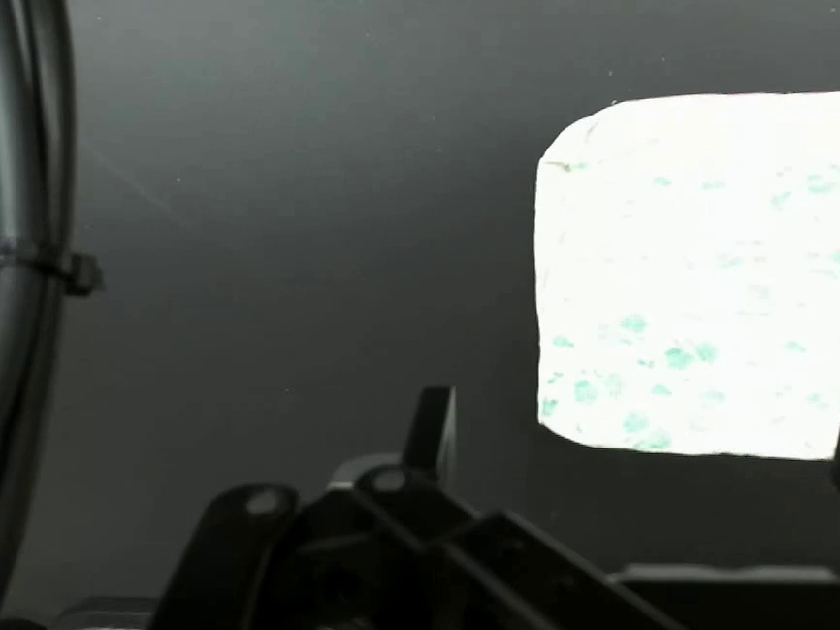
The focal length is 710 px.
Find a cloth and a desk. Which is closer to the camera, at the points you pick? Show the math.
Cloth: pixel (730, 274), depth: about 34.9 cm
Desk: pixel (329, 303), depth: about 39.5 cm
Depths: 34.9 < 39.5
Closer: cloth
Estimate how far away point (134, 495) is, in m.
0.461
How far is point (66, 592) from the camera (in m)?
0.498
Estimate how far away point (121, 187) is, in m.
0.397
